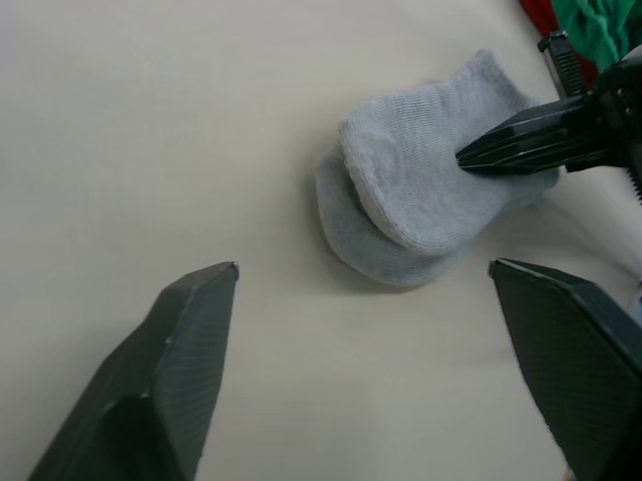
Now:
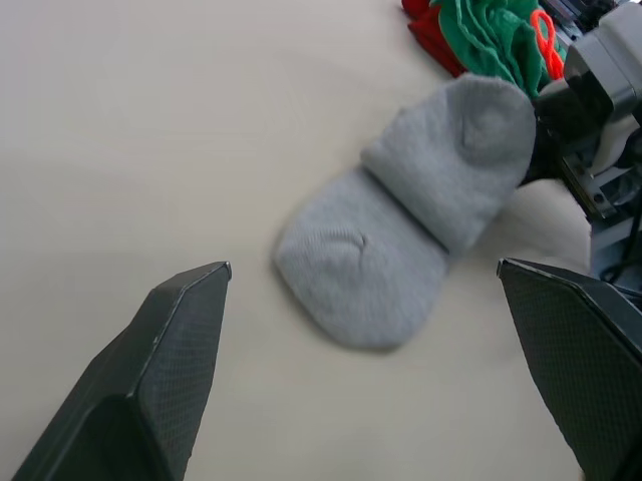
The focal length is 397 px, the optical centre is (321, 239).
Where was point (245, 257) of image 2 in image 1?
[295, 145]
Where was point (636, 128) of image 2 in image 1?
out of view
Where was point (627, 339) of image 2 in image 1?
on the gripper
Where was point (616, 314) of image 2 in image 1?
on the gripper
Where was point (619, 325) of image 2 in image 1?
on the gripper
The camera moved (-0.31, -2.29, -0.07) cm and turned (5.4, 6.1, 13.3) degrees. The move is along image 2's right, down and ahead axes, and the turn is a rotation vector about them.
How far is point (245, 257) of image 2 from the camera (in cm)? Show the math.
In image 1: (295, 145)
Lens distortion: small
Corrected for the turn = (295, 145) rotated by (-5.4, -6.1, -13.3) degrees = (237, 196)
Disparity in y = 196 - 257 = -61 px
Pixels from centre = 196 - 239 = -43 px
Depth = (focal length * move down - pixels from centre * move ahead) / disparity = (397 * (-2.29) - (-43) * (-0.07)) / (-61) = (-909.13 - 3.01) / (-61) = -912.14 / (-61) = 15.0 cm
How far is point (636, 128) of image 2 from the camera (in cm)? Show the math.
In image 1: out of view, so can't triangulate
Depth: about 20.1 cm
